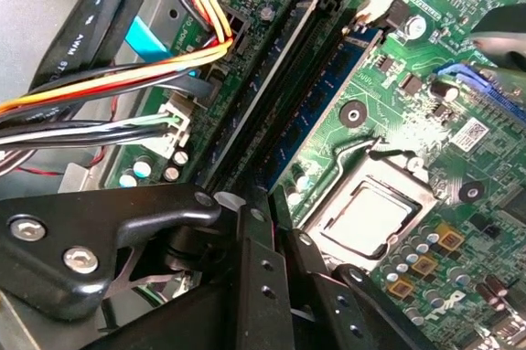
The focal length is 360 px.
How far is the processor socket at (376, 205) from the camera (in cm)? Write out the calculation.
Actual span ≈ 5.7 cm
Endpoints: (327, 255), (409, 172)
Span in the image = sqrt((409 - 327)^2 + (255 - 172)^2) = 117 px
Distance = focal length * actual span / span in the image = 360 * 5.7 / 117 = 17.5 cm
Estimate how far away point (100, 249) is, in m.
0.078
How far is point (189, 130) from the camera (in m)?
0.149
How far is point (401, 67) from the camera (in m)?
0.146
